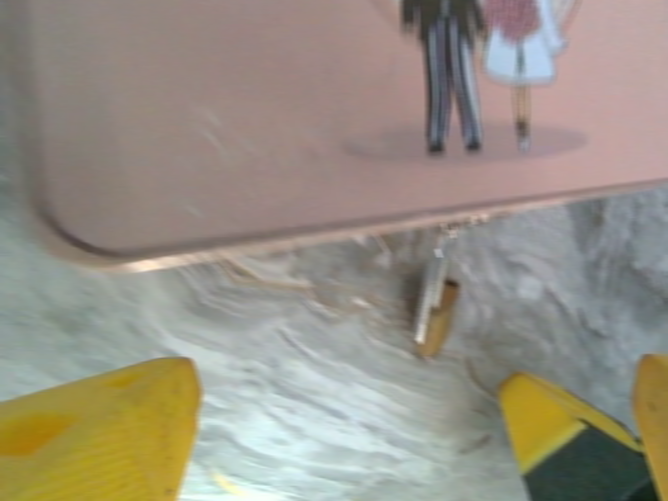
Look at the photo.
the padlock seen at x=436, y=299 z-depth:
0.24 metres
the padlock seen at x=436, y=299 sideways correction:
Right: 0.01 metres
